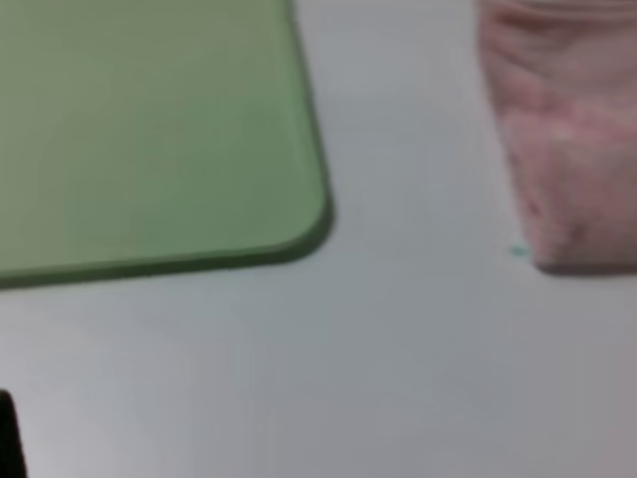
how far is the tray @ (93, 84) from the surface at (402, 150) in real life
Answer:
around 0.185 metres
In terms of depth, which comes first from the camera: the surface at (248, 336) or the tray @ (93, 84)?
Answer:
the surface at (248, 336)
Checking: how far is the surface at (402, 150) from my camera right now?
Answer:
around 0.448 metres
